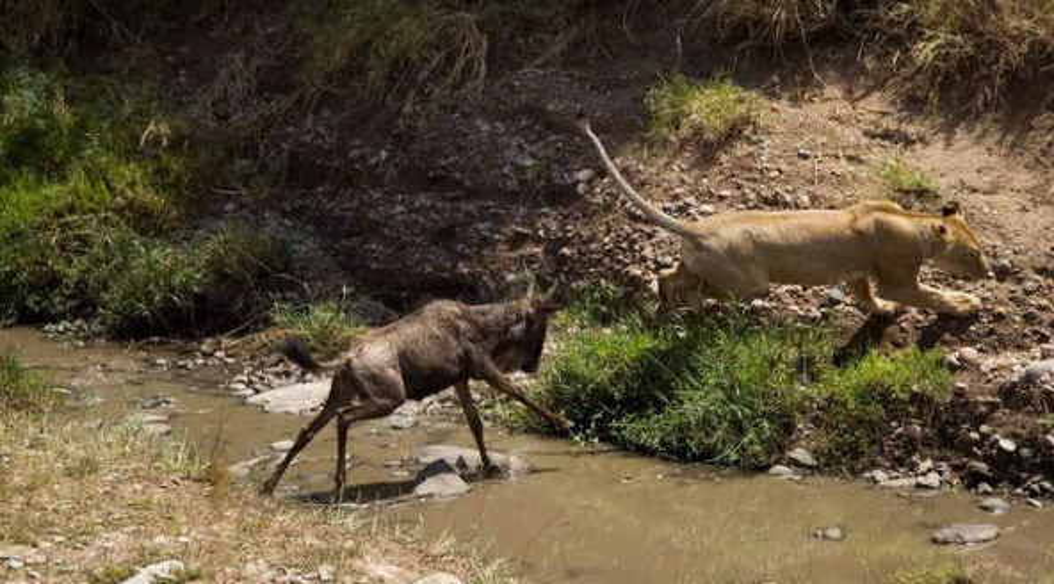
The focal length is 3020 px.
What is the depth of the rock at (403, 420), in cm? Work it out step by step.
Endpoints: (384, 420), (419, 417)
Physical size ~ 20.8 cm
Apparent size = sqrt((419 - 384)**2 + (420 - 417)**2) = 35 px
Depth = focal length * physical size / apparent size = 3020 * 20.8 / 35 = 1794.7 cm
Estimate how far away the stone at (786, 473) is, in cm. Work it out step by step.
Endpoints: (768, 469), (801, 478)
Physical size ~ 17.6 cm
Apparent size = sqrt((801 - 768)**2 + (478 - 469)**2) = 34 px
Depth = focal length * physical size / apparent size = 3020 * 17.6 / 34 = 1563.3 cm
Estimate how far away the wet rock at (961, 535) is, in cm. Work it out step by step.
Endpoints: (931, 534), (1000, 534)
Physical size ~ 30.2 cm
Apparent size = 1000 - 931 = 69 px
Depth = focal length * physical size / apparent size = 3020 * 30.2 / 69 = 1321.8 cm
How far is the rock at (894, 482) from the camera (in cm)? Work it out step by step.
Endpoints: (877, 482), (917, 483)
Physical size ~ 19.9 cm
Apparent size = sqrt((917 - 877)**2 + (483 - 482)**2) = 40 px
Depth = focal length * physical size / apparent size = 3020 * 19.9 / 40 = 1502.4 cm
